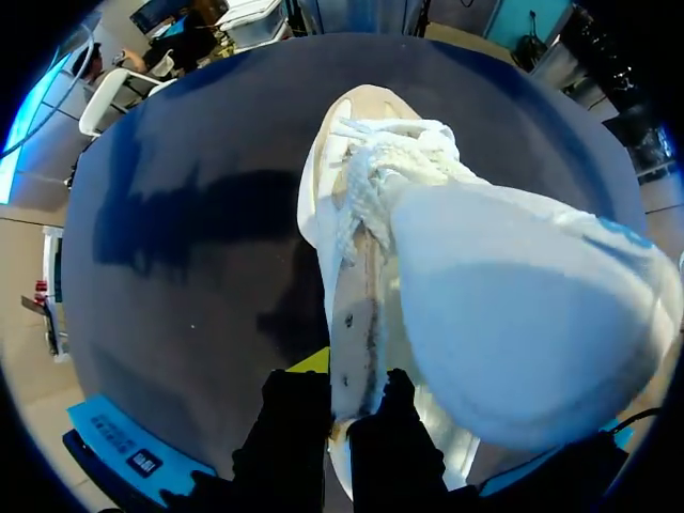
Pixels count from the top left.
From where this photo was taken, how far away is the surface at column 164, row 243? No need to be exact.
0.20 metres.
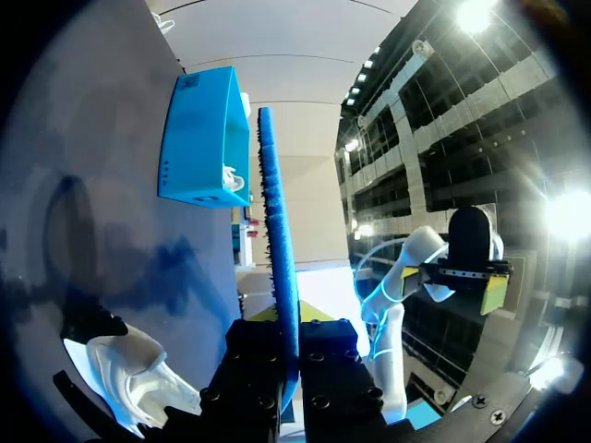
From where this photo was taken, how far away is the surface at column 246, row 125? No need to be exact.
0.63 metres.
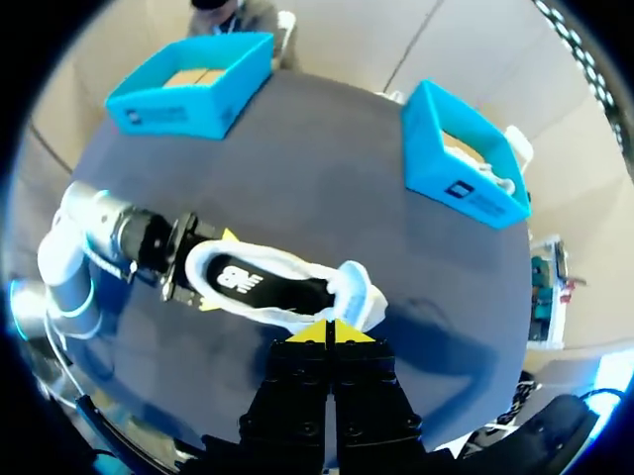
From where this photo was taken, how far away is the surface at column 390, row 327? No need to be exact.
0.34 metres.
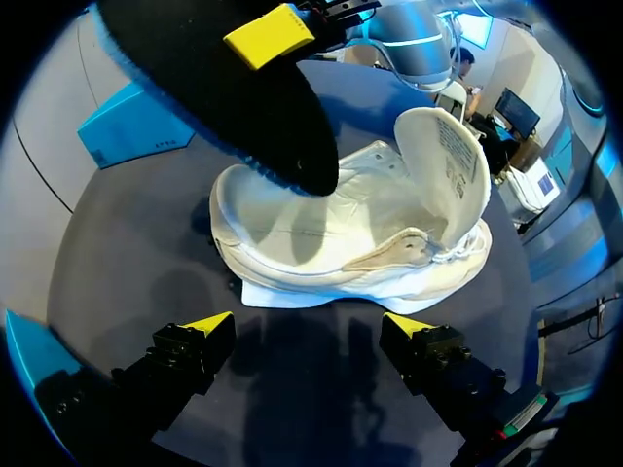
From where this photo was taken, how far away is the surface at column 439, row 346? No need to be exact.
0.06 metres.
